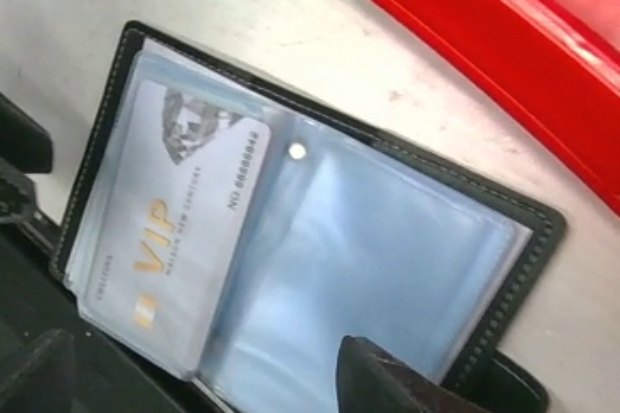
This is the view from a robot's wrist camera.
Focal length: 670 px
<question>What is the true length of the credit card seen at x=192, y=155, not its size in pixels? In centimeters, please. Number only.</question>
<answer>9.1</answer>
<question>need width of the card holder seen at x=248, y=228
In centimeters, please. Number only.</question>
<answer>10.3</answer>
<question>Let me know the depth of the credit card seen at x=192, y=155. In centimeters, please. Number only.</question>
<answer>21.6</answer>
